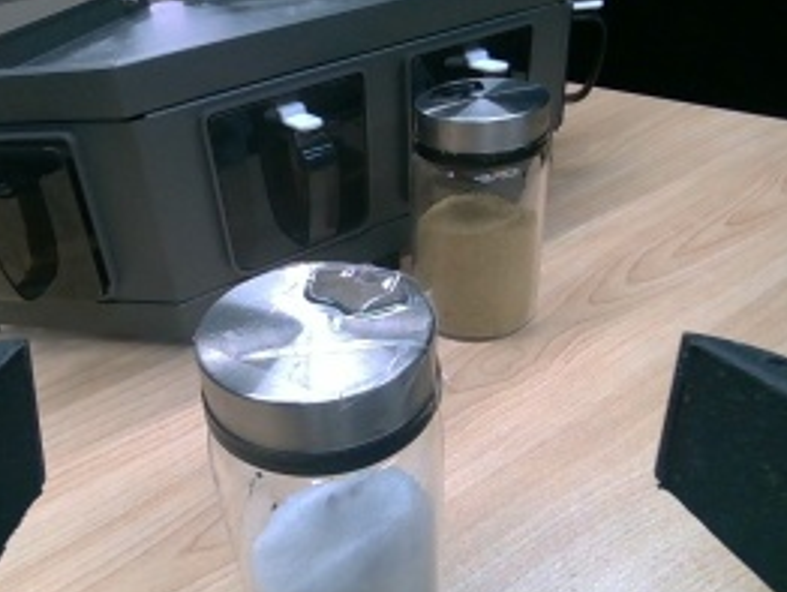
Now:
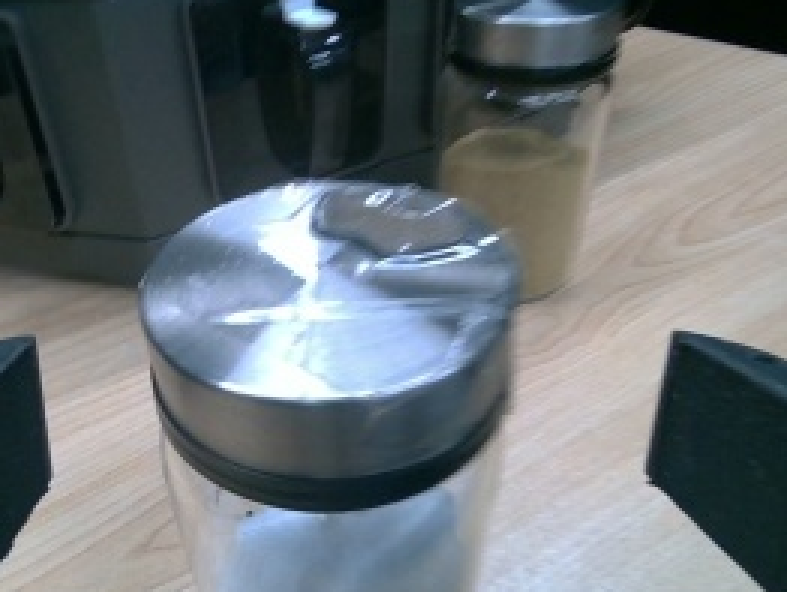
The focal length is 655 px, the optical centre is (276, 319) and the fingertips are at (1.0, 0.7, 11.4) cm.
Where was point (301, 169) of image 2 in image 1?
[302, 238]
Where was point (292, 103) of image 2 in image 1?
[292, 186]
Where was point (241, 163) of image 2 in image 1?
[252, 239]
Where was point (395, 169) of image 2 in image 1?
[380, 233]
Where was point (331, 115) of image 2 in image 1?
[324, 195]
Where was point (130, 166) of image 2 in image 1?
[163, 245]
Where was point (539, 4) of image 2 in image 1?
[482, 104]
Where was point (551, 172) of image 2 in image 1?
[504, 232]
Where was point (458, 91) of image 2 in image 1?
[424, 171]
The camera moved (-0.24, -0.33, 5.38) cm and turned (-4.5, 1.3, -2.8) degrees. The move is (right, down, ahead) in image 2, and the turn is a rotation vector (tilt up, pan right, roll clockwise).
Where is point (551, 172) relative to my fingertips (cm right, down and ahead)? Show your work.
Same point in image 1: (504, 232)
Lens distortion: small
With the camera's turn undone = (504, 232) rotated by (4.5, -1.3, 2.8) degrees = (496, 191)
Shift in x = 496 - 551 = -55 px
Pixels from centre = 496 - 276 = 220 px
Depth = (focal length * move right - pixels from centre * move ahead) / shift = (655 * (-0.24) - 220 * 5.38) / (-55) = (-157.2 - 1183.6) / (-55) = -1340.8 / (-55) = 24.4 cm
Right of the camera = (x - centre x) * depth / focal length = (551 - 276) * 24.4 / 655 = 10.2 cm
Down from the camera = (y - centre y) * depth / focal length = (172 - 319) * 24.4 / 655 = -5.5 cm
From the fingertips = (right, down, depth) - fingertips = (10.2, -5.5, 24.4) - (1.0, 0.7, 11.4) = (9.2, -6.2, 13.0) cm
Between the fingers? no
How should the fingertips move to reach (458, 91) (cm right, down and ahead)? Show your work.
Same point in image 1: (424, 171)
Lens distortion: small
With the camera's turn undone = (424, 171) rotated by (4.5, -1.3, 2.8) degrees = (420, 124)
Shift in x = 420 - 458 = -38 px
Pixels from centre = 420 - 276 = 144 px
Depth = (focal length * move right - pixels from centre * move ahead) / shift = (655 * (-0.24) - 144 * 5.38) / (-38) = (-157.2 - 774.72) / (-38) = -931.92 / (-38) = 24.5 cm
Right of the camera = (x - centre x) * depth / focal length = (458 - 276) * 24.5 / 655 = 6.8 cm
Down from the camera = (y - centre y) * depth / focal length = (91 - 319) * 24.5 / 655 = -8.5 cm
From the fingertips = (right, down, depth) - fingertips = (6.8, -8.5, 24.5) - (1.0, 0.7, 11.4) = (5.8, -9.2, 13.1) cm
Between the fingers? no
